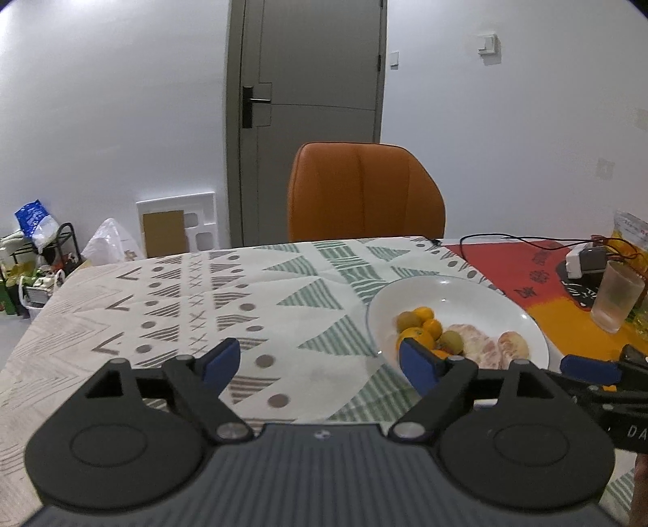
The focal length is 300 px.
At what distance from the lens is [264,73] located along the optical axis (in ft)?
4.35

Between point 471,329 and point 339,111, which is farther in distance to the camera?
point 339,111

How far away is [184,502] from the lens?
0.118 ft

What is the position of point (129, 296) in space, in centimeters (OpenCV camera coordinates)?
(-26.5, 3.6, 35.5)

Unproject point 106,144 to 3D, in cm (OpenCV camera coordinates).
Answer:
(-117.3, -68.6, 122.3)

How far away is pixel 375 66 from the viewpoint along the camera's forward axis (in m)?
1.45

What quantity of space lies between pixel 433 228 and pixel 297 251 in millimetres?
502

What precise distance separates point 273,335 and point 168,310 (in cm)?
14.4

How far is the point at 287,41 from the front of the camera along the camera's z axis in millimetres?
1263

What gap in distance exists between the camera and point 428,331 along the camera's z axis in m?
0.30

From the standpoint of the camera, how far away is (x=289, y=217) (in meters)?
0.68

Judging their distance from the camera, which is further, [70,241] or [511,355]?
[70,241]

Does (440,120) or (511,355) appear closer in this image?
(511,355)

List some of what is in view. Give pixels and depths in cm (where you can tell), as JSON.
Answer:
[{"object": "orange chair", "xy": [364, 194], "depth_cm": 81.7}, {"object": "frosted cup", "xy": [615, 296]}, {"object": "white charger", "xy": [583, 261]}]

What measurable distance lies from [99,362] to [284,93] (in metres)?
1.56

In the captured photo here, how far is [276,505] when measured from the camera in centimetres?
3.9

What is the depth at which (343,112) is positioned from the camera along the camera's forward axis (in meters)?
1.54

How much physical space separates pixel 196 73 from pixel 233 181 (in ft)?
2.13
